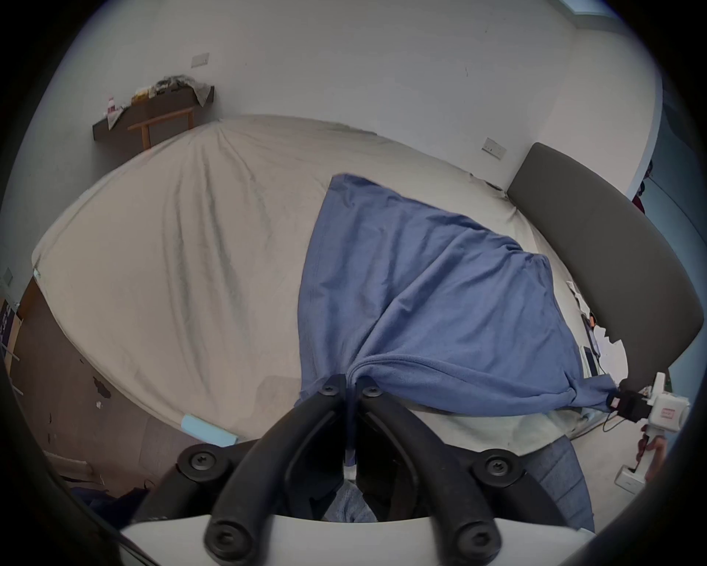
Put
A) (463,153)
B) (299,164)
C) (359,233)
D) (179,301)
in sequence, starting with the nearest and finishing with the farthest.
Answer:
(179,301) → (359,233) → (299,164) → (463,153)

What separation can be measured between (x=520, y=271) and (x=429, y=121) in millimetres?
1165

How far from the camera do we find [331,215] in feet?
1.181

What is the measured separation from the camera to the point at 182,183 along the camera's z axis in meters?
0.335

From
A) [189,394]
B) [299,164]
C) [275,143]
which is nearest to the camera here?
[189,394]

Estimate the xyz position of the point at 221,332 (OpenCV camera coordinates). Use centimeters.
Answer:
(-13.8, 5.1, 18.7)

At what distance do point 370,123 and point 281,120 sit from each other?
54.8cm

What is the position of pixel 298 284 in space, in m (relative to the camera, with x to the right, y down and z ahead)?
(-0.068, 0.001, 0.252)

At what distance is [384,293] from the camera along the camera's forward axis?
0.259 m

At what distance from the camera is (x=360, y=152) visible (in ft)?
2.319

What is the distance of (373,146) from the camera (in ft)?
2.782

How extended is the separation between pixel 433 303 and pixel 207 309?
0.285m

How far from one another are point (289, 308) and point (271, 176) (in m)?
0.354

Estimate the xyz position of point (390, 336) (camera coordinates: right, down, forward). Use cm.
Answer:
(4.0, 5.8, 22.4)

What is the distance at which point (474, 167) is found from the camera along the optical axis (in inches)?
45.55

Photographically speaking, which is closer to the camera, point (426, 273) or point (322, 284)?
point (322, 284)

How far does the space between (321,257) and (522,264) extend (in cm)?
48.1

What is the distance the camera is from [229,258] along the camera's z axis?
249mm

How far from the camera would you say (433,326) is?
248 mm

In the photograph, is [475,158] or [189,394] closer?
[189,394]

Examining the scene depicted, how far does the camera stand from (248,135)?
637mm

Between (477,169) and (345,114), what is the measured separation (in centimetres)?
96.4

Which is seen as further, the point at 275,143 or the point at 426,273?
the point at 275,143
